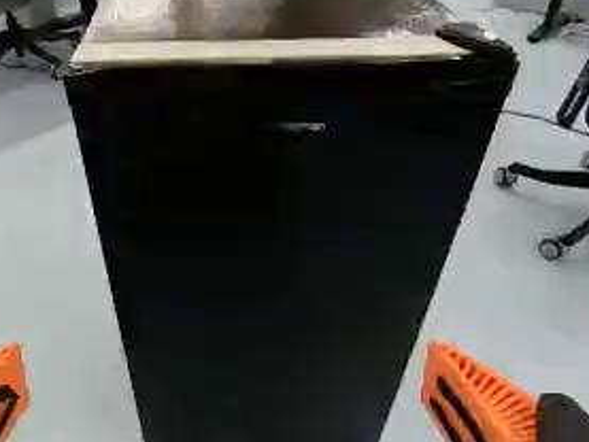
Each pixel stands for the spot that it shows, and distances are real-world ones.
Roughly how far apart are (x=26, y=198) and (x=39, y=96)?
0.884 meters

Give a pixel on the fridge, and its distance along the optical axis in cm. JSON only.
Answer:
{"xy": [279, 245], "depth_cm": 66.3}

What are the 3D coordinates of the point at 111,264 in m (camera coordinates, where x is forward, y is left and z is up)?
(0.643, 0.242, -0.058)

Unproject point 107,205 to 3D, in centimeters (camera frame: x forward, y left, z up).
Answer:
(58.5, 22.5, 1.9)

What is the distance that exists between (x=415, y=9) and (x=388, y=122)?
215 mm

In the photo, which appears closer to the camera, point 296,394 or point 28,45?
point 296,394

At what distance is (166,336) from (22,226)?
103.6 cm

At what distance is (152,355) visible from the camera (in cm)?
76.5

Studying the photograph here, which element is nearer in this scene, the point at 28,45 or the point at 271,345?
the point at 271,345

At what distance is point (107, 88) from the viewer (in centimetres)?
50.9

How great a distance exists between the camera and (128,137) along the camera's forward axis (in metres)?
0.540

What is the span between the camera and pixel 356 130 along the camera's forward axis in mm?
581

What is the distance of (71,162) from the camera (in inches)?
72.06

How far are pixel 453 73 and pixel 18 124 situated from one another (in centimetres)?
202.2

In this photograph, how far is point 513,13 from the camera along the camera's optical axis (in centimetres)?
353.8

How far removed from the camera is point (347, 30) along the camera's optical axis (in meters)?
0.629

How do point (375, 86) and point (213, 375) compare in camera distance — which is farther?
point (213, 375)

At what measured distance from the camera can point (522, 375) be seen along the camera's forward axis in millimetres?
1231
